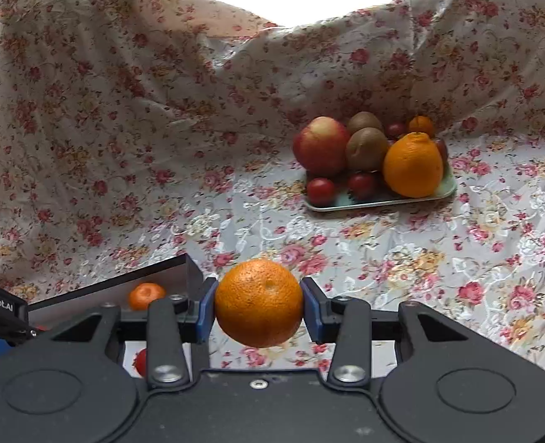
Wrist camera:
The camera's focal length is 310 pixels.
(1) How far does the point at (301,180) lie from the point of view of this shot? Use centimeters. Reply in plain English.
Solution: The distance between the lens and the point at (301,180) is 41.5 cm.
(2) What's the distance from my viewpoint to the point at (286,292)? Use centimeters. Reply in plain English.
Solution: The point at (286,292) appears at a camera distance of 11.8 cm.
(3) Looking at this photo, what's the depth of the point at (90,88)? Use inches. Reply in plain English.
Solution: Looking through the camera, the point at (90,88) is about 15.7 in away.
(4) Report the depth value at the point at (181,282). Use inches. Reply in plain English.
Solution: From the viewpoint of this photo, the point at (181,282) is 13.0 in away.
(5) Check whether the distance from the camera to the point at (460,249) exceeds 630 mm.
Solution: No.
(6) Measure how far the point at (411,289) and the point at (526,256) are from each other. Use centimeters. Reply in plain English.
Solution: The vector from the point at (411,289) to the point at (526,256) has a length of 12.6 cm.
